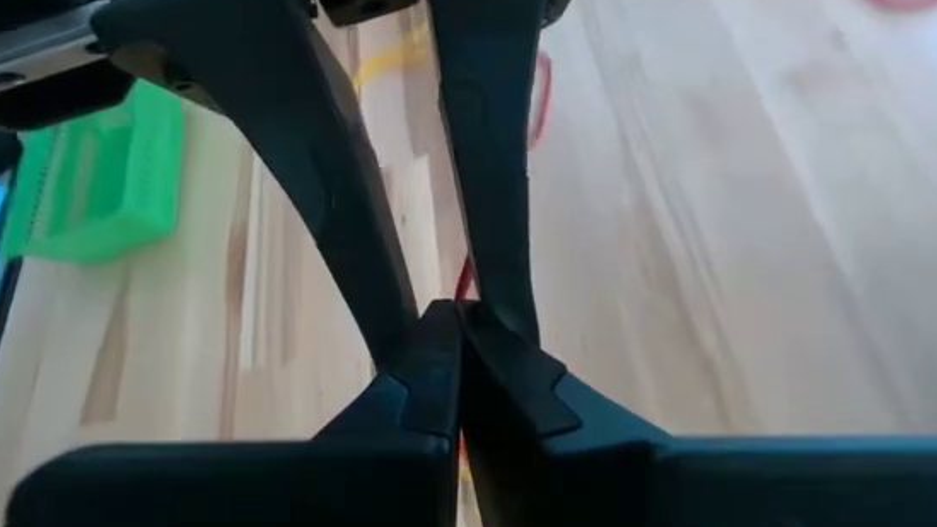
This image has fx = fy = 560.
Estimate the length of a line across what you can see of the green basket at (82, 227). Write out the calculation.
Physical span ≈ 12.1 cm
Edge pixels: (21, 164), (179, 178)
Span in pixels = √((179 − 21)² + (178 − 164)²) = 159 px
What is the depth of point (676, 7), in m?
0.315
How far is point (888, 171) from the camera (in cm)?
24.1
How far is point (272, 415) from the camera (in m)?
0.309
